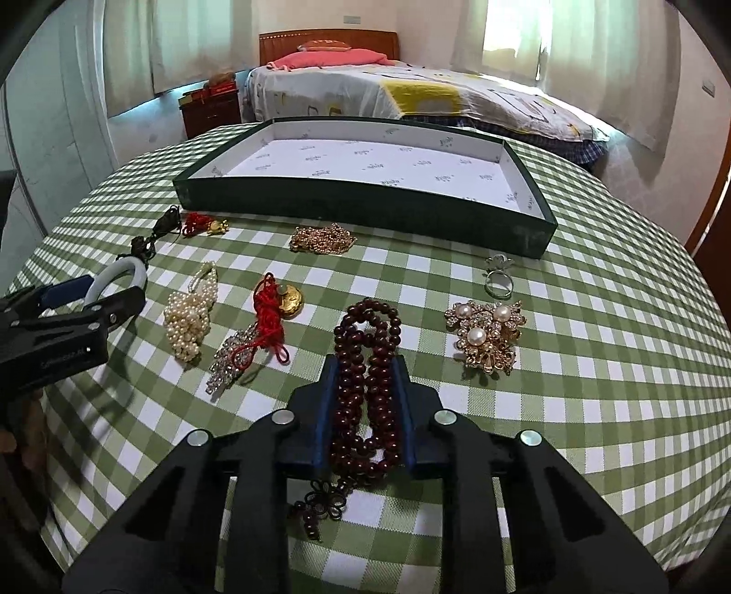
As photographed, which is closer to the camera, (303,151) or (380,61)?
(303,151)

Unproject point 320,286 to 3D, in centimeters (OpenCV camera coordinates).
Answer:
(-2.6, -0.5, 16.5)

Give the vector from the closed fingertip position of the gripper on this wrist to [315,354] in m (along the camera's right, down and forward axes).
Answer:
(-0.025, -0.007, 0.005)

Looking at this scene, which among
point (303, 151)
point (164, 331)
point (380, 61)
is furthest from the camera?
point (380, 61)

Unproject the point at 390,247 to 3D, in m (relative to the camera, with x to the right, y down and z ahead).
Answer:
(0.017, -0.032, 0.190)

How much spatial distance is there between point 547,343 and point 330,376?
126 mm

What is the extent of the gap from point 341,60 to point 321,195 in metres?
2.126

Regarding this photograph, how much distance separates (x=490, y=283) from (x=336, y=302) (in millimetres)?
99

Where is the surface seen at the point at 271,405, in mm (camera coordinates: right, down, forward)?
(-42, 50, 115)

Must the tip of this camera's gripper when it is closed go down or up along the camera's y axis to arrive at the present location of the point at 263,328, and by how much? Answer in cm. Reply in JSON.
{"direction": "up", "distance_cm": 2.0}

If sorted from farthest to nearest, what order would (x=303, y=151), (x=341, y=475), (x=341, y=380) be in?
(x=303, y=151) → (x=341, y=380) → (x=341, y=475)

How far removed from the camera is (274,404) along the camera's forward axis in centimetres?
11.6

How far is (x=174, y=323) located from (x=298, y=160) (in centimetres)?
24.5

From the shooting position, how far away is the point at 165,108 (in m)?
1.492

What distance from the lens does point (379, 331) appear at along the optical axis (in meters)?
0.129

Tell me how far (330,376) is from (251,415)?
0.155 feet

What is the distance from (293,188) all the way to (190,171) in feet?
0.451

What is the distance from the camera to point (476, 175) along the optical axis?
0.279 meters

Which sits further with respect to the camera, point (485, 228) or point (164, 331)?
point (485, 228)

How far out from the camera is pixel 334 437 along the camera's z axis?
0.099 meters

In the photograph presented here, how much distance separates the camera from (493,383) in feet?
0.408

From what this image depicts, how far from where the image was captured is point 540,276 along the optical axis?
17.6 centimetres

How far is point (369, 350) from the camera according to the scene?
12.9 cm

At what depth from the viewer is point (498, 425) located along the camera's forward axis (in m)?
0.110

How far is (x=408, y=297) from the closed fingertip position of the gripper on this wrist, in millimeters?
53

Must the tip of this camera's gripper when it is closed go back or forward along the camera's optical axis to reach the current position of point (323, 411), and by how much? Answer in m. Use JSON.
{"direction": "back", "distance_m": 0.048}

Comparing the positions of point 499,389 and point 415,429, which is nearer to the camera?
point 415,429
